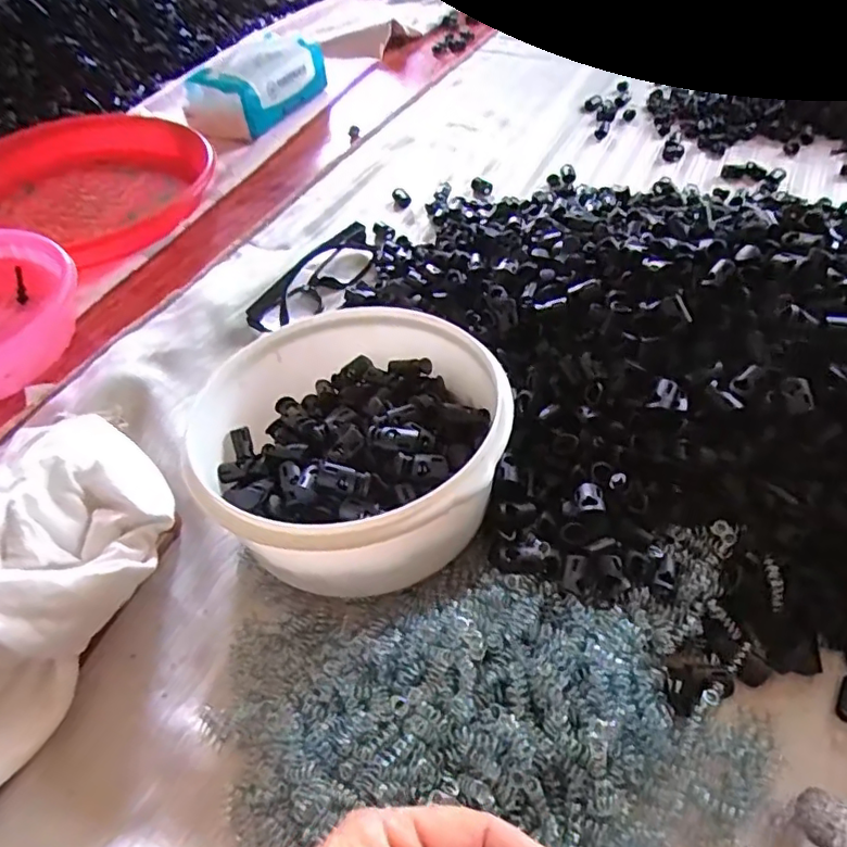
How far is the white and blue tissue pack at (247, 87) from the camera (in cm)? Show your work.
Opposite edges: (188, 124), (322, 52)
Physical size ≈ 17.3 cm
Size in the image = √((322 - 188)² + (124 - 52)²) = 152 px
Focal length ≈ 620 px
Distance from the camera = focal length × physical size / size in the image = 620 × 17.3 / 152 = 70.6 cm
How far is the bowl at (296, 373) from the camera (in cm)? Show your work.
Opposite edges: (180, 452), (504, 452)
Physical size ≈ 17.6 cm
Size in the image = 504 - 180 = 324 px
Distance from the camera = focal length × physical size / size in the image = 620 × 17.6 / 324 = 33.7 cm
